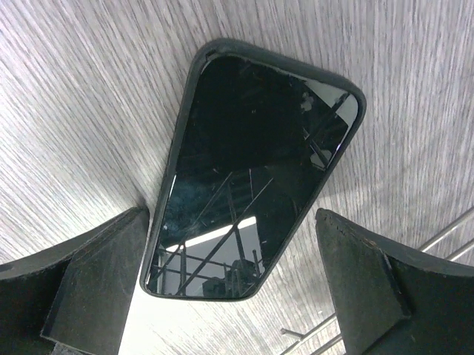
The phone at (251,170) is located 30mm from the end effector's fingertips.
